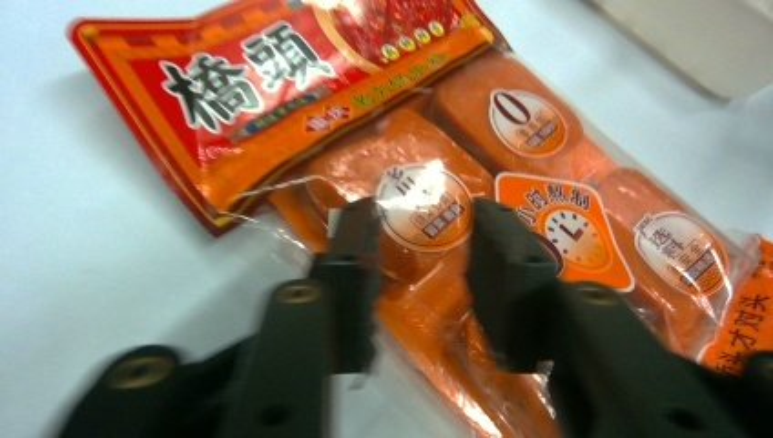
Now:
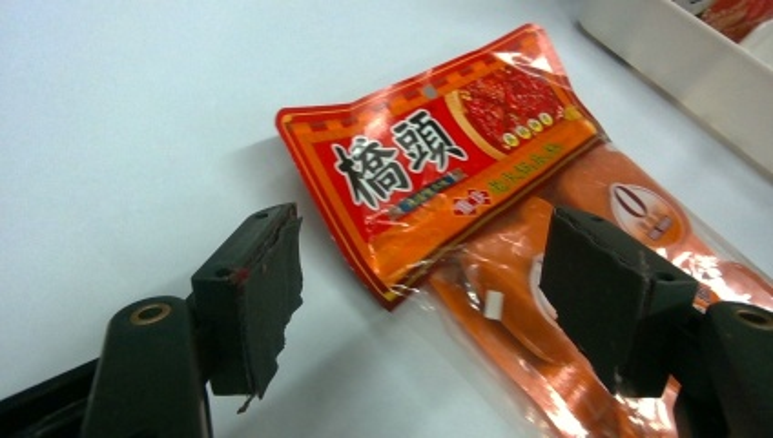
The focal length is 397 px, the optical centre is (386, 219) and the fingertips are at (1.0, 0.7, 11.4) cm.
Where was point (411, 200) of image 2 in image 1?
[260, 120]
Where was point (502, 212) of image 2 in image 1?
[359, 126]
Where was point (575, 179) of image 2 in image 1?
[452, 88]
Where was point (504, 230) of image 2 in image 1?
[358, 145]
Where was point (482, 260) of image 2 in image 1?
[327, 175]
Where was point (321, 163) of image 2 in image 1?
[142, 82]
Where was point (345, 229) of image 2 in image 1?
[170, 153]
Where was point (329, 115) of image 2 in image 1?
[158, 30]
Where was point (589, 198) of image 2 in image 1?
[466, 106]
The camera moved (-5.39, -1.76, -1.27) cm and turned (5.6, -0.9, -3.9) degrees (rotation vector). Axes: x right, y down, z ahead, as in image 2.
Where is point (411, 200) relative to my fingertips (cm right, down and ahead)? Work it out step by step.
Same point in image 1: (260, 120)
Lens distortion: small
With the camera's turn undone = (260, 120) rotated by (-5.6, 0.9, 3.9) degrees = (275, 153)
Parallax in x = 275 − 411 = -136 px
Pixels from centre = 275 − 386 = -111 px
Depth = (focal length × move right − pixels from centre × move ahead) / parallax = (397 × (-5.39) − (-111) × (-1.27)) / (-136) = (-2139.83 − 140.97) / (-136) = -2280.8 / (-136) = 16.8 cm
Right of the camera = (x − centre x) × depth / focal length = (411 − 386) × 16.8 / 397 = 1.1 cm
Down from the camera = (y − centre y) × depth / focal length = (200 − 219) × 16.8 / 397 = -0.8 cm
From the fingertips = (right, down, depth) − fingertips = (1.1, -0.8, 16.8) − (1.0, 0.7, 11.4) = (0.1, -1.5, 5.4) cm
Between the fingers? no
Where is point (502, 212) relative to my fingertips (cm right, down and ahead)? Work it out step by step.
Same point in image 1: (359, 126)
Lens distortion: small
With the camera's turn undone = (359, 126) rotated by (-5.6, 0.9, 3.9) degrees = (371, 165)
Parallax in x = 371 − 502 = -131 px
Pixels from centre = 371 − 386 = -15 px
Depth = (focal length × move right − pixels from centre × move ahead) / parallax = (397 × (-5.39) − (-15) × (-1.27)) / (-131) = (-2139.83 − 19.05) / (-131) = -2158.88 / (-131) = 16.5 cm
Right of the camera = (x − centre x) × depth / focal length = (502 − 386) × 16.5 / 397 = 4.8 cm
Down from the camera = (y − centre y) × depth / focal length = (212 − 219) × 16.5 / 397 = -0.3 cm
From the fingertips = (right, down, depth) − fingertips = (4.8, -0.3, 16.5) − (1.0, 0.7, 11.4) = (3.8, -1.0, 5.1) cm
Between the fingers? no
